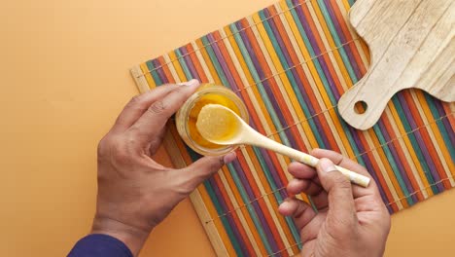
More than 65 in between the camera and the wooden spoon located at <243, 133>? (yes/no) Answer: no
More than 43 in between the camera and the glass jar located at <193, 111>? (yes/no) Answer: no
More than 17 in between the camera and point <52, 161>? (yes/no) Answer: yes
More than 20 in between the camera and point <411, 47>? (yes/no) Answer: yes
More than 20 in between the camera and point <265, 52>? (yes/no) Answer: yes
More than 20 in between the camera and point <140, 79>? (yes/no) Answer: yes
